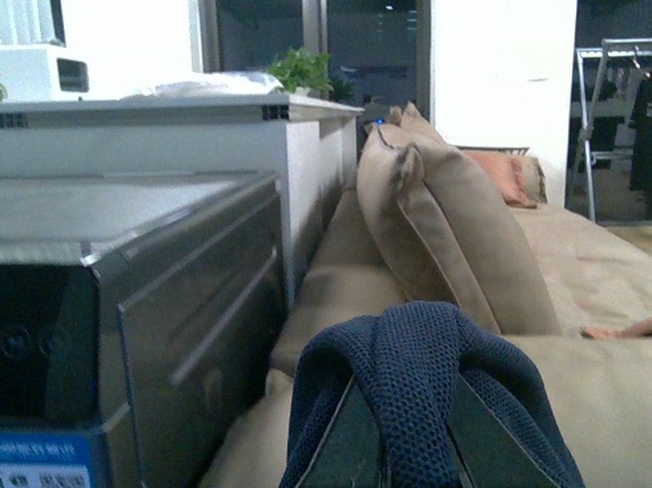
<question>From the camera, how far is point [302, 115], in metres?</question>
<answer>It's roughly 0.927 m from the lens.</answer>
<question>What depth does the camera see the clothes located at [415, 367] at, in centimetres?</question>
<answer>I'd say 8.2 cm.</answer>
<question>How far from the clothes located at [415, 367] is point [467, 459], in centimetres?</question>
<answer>That's roughly 1.8 cm.</answer>
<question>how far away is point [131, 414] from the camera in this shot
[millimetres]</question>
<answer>About 336 mm.</answer>
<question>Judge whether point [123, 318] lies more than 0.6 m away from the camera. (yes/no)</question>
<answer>No.</answer>
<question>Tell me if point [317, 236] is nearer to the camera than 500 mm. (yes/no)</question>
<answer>No.</answer>
